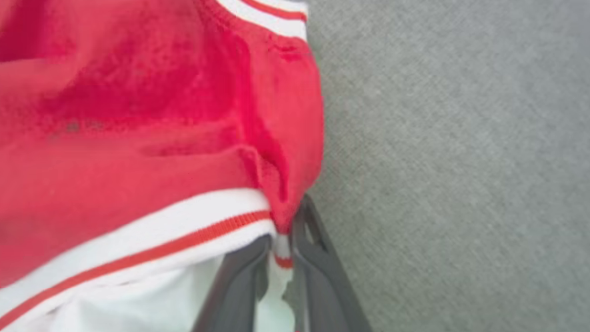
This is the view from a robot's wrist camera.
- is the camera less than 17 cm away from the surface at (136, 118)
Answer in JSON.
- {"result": true}
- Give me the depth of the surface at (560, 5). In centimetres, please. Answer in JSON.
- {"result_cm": 19.3}
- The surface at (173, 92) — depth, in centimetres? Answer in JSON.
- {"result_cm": 12.9}
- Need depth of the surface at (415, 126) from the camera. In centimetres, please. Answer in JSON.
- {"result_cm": 15.9}
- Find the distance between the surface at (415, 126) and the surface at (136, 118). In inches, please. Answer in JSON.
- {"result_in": 4.9}
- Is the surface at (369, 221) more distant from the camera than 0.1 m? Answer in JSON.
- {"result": true}
